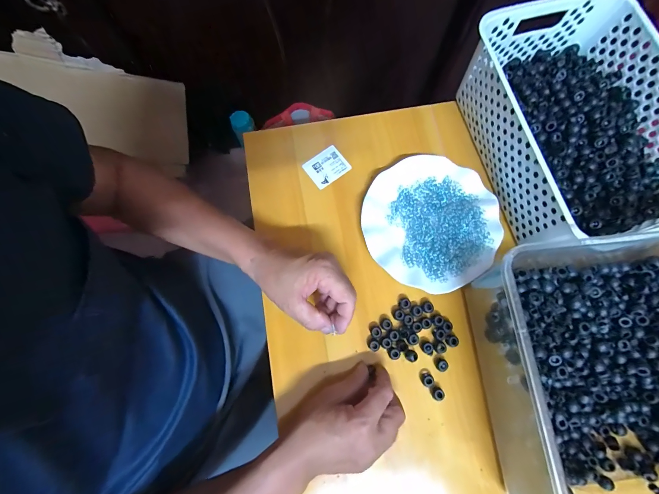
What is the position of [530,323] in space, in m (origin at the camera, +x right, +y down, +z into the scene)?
(0.218, 0.083, 0.311)

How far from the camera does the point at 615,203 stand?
0.356 meters

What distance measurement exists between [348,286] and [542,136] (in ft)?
1.081

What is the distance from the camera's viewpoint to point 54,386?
7.25 inches

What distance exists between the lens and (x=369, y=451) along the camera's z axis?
0.287m

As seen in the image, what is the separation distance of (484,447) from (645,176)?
400 millimetres

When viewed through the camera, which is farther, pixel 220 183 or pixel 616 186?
pixel 220 183

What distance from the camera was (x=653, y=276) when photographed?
0.334 m

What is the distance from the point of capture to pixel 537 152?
0.321 m

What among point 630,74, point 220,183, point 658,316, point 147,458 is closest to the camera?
point 147,458

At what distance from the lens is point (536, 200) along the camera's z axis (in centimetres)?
33.5

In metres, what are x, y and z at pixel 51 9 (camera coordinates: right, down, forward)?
(-0.434, -0.372, 0.449)

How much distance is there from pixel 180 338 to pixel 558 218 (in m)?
0.439

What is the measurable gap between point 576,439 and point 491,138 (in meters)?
0.381

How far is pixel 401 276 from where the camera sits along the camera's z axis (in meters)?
0.377

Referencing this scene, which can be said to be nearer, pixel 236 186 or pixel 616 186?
pixel 616 186

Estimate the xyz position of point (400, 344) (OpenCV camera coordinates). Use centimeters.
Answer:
(9.2, 12.5, 37.0)

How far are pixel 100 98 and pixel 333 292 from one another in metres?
0.672

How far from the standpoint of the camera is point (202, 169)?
0.965 m

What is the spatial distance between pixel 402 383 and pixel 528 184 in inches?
11.26

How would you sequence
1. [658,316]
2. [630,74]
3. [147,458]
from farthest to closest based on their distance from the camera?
[630,74]
[658,316]
[147,458]

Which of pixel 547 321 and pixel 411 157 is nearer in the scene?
pixel 547 321

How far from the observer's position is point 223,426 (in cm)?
41.0
